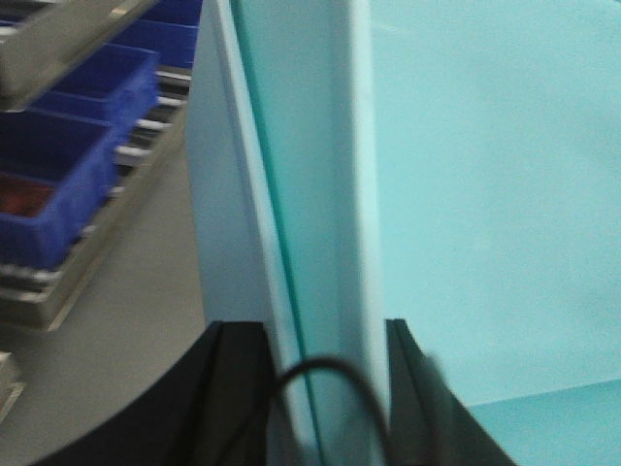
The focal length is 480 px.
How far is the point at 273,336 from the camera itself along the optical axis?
109 mm

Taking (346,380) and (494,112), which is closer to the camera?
(346,380)

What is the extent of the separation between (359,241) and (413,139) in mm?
137

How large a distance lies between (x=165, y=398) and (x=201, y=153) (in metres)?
0.144

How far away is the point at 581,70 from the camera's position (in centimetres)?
24.8

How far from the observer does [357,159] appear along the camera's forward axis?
0.312 feet

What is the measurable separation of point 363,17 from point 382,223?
0.420ft

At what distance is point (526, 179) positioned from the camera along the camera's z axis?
0.771 feet

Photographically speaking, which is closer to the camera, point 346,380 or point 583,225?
point 346,380

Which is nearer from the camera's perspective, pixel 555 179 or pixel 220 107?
pixel 220 107

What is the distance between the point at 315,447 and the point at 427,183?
0.142m

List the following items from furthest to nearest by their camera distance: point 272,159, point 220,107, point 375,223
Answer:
point 220,107
point 272,159
point 375,223

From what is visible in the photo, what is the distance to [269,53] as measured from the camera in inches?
5.21

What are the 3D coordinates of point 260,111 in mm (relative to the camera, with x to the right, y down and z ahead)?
(-11, -29, 137)

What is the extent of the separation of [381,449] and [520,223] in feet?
0.573

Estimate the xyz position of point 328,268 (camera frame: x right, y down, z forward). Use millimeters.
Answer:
(6, 12, 104)

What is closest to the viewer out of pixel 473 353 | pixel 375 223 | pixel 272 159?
pixel 375 223

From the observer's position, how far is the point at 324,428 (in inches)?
4.01

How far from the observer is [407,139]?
21.7cm

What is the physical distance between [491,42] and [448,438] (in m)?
0.211

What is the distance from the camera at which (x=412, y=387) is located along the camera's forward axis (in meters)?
0.084

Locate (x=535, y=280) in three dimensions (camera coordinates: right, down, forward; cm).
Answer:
(11.4, 3.3, 23.4)

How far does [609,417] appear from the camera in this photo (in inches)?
9.12
